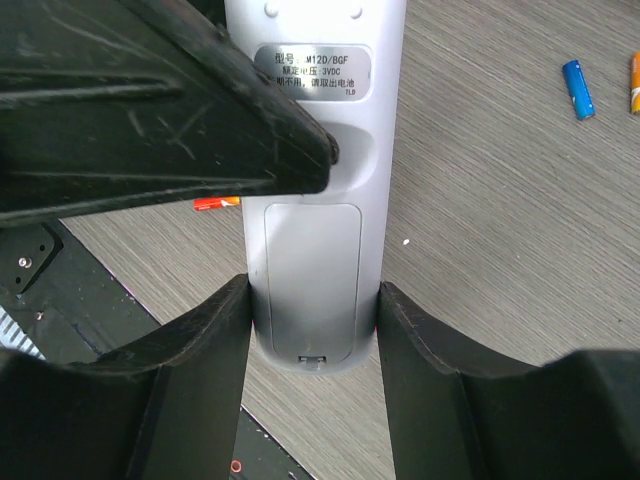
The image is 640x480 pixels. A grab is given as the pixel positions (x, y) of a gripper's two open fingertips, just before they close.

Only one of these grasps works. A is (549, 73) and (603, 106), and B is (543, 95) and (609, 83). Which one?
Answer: B

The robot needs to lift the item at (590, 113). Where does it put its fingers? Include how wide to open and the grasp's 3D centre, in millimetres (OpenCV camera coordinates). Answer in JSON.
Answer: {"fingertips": [[553, 99], [599, 85]], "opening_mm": 32, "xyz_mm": [186, -107, 283]}

